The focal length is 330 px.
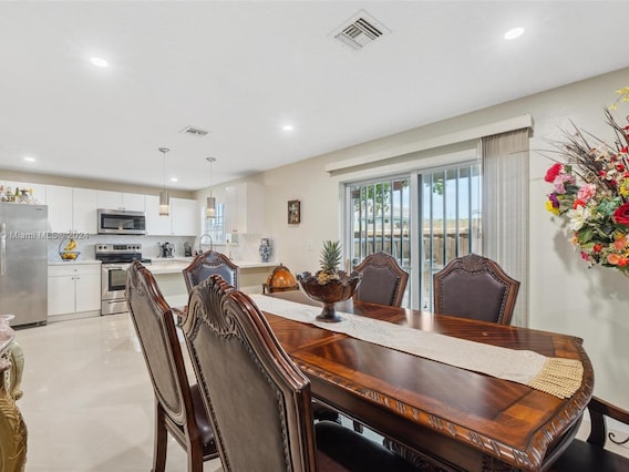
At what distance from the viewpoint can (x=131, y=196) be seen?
588cm

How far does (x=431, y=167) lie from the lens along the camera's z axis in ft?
10.8

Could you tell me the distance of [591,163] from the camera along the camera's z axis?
6.83 ft

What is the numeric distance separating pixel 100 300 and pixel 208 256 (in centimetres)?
369

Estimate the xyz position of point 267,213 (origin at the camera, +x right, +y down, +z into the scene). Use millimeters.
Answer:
(-753, -358, 5121)

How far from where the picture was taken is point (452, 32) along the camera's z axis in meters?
1.83

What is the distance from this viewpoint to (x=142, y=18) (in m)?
1.64

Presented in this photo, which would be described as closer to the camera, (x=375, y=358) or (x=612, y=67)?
(x=375, y=358)

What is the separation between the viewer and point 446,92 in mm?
2548

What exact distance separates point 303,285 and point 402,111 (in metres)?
2.00

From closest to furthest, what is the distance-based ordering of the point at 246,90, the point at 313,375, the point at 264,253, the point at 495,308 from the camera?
the point at 313,375 < the point at 495,308 < the point at 246,90 < the point at 264,253

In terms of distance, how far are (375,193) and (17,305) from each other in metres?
5.06

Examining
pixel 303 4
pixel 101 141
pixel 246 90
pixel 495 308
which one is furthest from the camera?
pixel 101 141

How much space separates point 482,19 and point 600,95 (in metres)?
1.27

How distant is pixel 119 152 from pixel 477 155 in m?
4.06

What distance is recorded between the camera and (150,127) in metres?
3.18

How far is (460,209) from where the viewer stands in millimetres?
3149

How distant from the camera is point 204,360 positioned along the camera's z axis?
84 cm

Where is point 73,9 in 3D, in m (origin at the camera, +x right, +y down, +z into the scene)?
(-1.19, -1.12, 1.56)

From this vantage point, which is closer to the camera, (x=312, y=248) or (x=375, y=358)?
(x=375, y=358)

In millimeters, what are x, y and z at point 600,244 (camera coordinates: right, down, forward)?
(1612, 47, 1907)

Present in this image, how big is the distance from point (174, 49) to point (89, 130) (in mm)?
1960

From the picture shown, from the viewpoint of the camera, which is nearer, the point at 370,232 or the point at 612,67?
the point at 612,67
